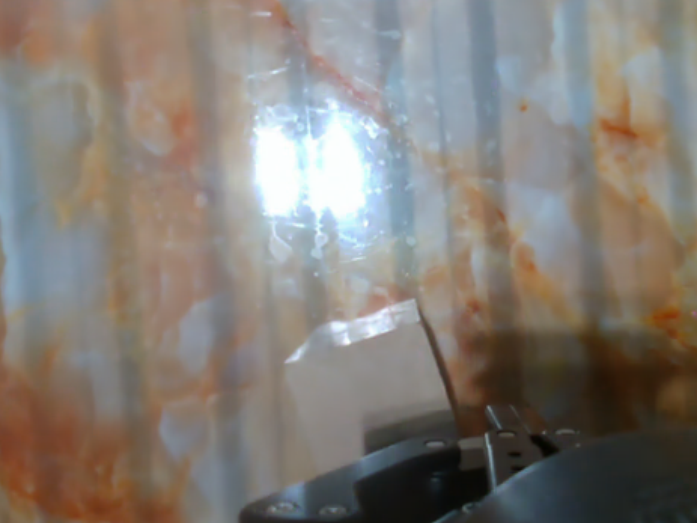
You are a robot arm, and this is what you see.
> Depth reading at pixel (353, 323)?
13.1 in
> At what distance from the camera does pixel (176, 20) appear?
13.3 in
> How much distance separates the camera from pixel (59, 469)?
13.5 in
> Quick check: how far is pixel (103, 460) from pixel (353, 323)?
5.4 in
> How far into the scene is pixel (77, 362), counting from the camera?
13.4 in
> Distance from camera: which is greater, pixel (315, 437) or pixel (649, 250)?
Pixel (649, 250)
